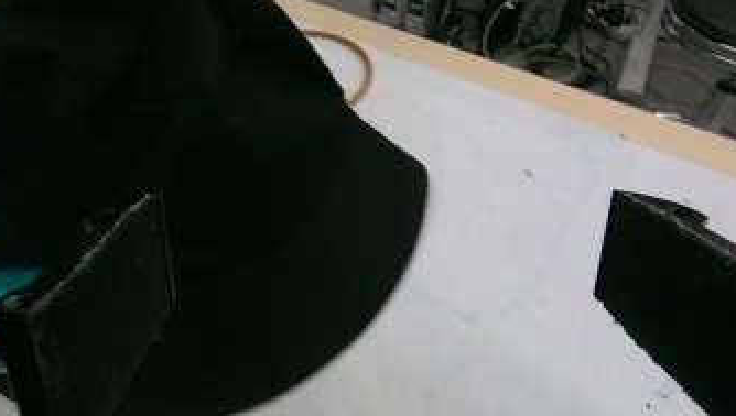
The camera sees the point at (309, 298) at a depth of 24.5 centimetres.
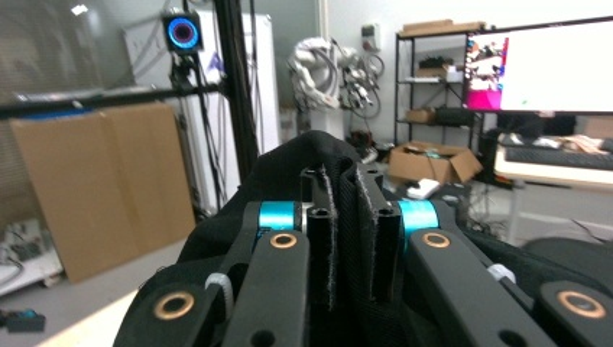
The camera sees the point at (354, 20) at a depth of 319.9 centimetres.
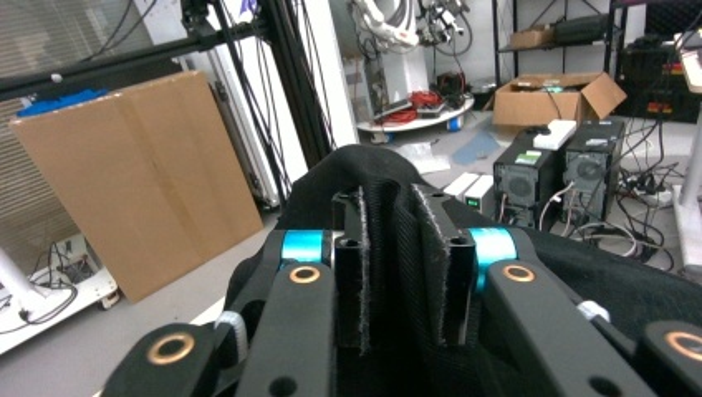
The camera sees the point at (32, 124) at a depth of 131.3 centimetres.
